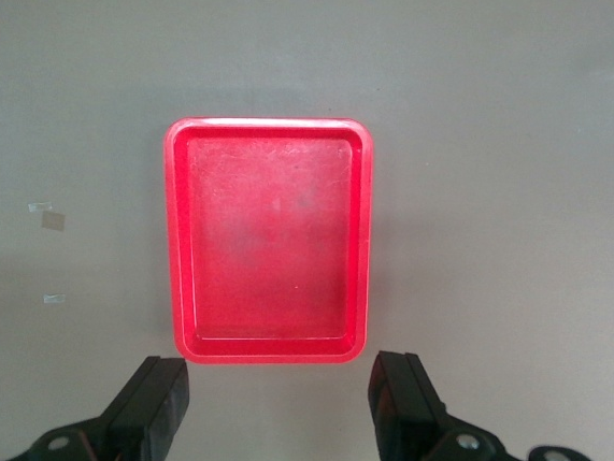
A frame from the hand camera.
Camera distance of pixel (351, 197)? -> 22.2 inches
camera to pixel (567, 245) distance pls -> 23.1 inches
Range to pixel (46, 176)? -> 21.8 inches
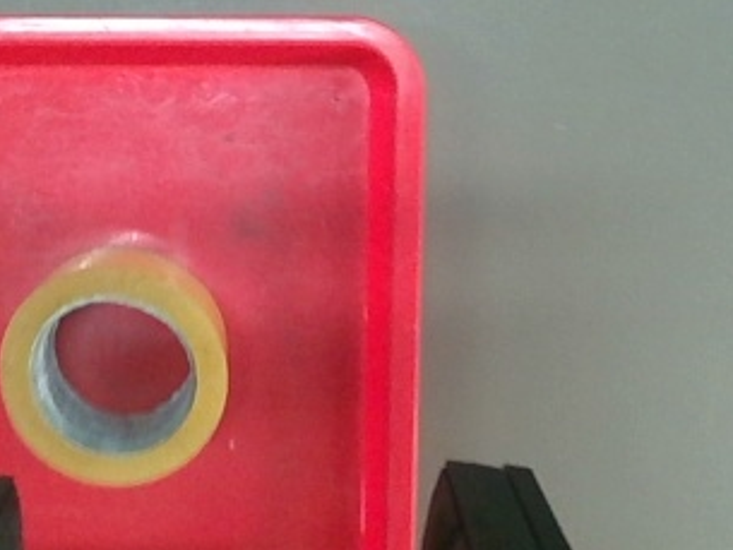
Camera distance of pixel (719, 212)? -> 20.6 inches
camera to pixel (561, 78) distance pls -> 19.5 inches
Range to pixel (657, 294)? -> 20.9 inches
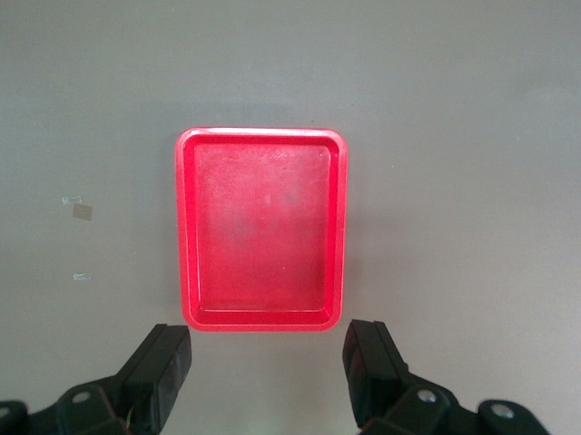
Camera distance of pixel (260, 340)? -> 24.5 inches
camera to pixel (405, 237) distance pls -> 23.4 inches
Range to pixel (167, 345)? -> 7.8 inches
